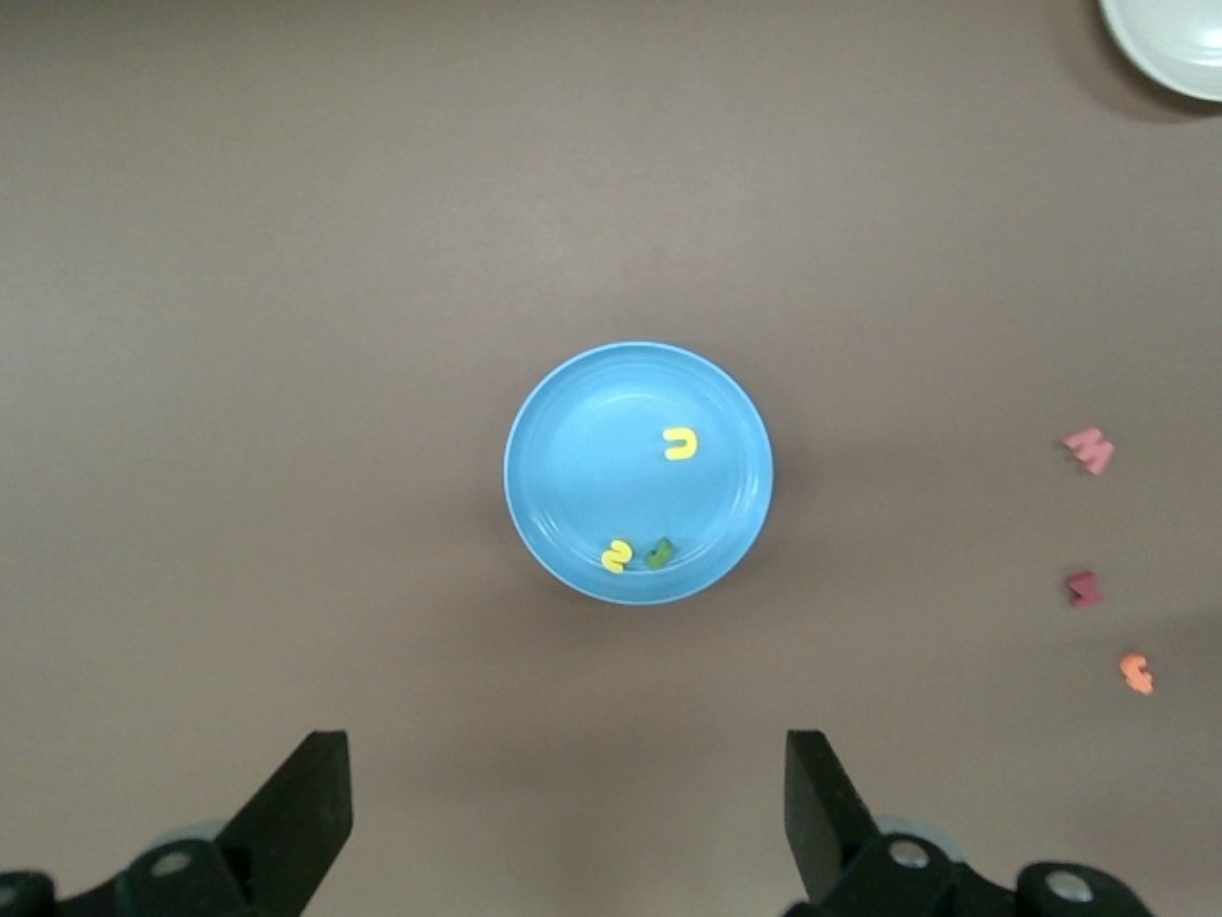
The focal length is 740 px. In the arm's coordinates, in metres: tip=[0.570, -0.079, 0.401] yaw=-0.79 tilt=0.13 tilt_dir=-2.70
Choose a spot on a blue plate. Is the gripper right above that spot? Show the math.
Blue plate: at (592, 478)
Spot straight below the gripper: (625, 437)
Gap right in the picture ≈ -0.026 m
Gap up in the picture ≈ -0.032 m
Picture right, in the arm's axes = (cos(yaw), sin(yaw)) = (cos(-0.79), sin(-0.79)) = (0.704, -0.710)
Picture up, in the arm's axes = (-sin(yaw), cos(yaw)) = (0.710, 0.704)
Move = gap right · picture right + gap up · picture up = -0.026 · (0.704, -0.710) + (-0.032) · (0.710, 0.704) = (-0.041, -0.004) m
New position = tip + move = (0.570, -0.079) + (-0.041, -0.004) = (0.529, -0.083) m
Length of the move = √((-0.041)² + (-0.004)²) = 0.041 m
Lined up (within 0.02 m)? 0.041 ≥ 0.02, so no
